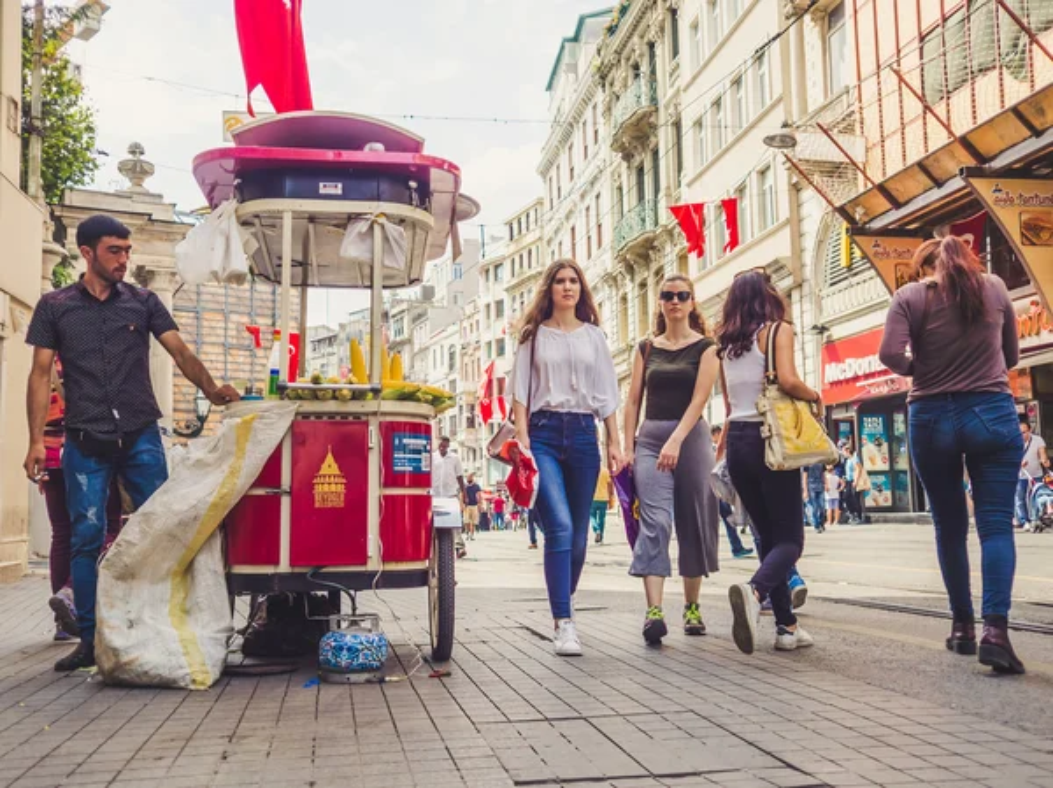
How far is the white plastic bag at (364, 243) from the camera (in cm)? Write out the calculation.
Edge pixels: (341, 243), (406, 243)
Physical span ~ 32.5 cm
Span in the image = 406 - 341 = 65 px
Focal length ~ 1210 px
Distance = focal length * physical span / span in the image = 1210 * 32.5 / 65 = 605.0 cm
